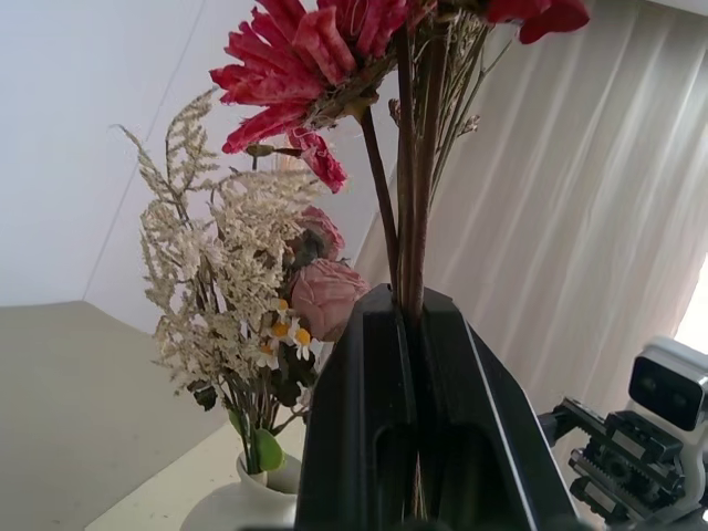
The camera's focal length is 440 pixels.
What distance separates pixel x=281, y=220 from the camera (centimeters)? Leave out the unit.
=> 21
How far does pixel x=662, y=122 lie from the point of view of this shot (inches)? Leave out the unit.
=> 48
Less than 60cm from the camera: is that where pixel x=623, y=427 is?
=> Yes.
